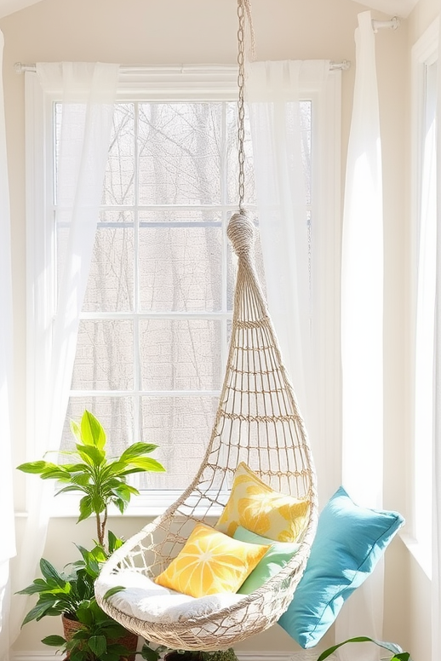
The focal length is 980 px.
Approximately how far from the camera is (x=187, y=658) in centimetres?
343

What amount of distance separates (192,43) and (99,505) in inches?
69.8

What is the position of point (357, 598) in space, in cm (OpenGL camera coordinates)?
(49, -96, -356)

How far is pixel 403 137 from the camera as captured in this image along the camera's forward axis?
12.1 feet

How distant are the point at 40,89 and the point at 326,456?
1.76 meters

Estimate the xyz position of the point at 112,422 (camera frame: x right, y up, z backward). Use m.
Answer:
(-0.42, -0.36, -3.84)

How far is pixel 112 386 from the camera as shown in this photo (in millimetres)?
3850

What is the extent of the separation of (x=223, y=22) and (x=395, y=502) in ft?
6.33

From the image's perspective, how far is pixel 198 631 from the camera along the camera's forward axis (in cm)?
276

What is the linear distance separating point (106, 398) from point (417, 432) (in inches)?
46.9

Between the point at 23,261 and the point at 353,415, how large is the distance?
138 centimetres

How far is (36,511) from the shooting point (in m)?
3.64

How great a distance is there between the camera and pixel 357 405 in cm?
350

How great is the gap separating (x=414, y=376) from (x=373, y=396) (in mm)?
180

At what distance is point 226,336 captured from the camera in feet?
12.7

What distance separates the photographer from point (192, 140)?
3.85m

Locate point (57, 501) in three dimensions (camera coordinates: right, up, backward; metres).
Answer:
(-0.63, -0.66, -3.81)

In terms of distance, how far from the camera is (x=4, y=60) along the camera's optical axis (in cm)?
376
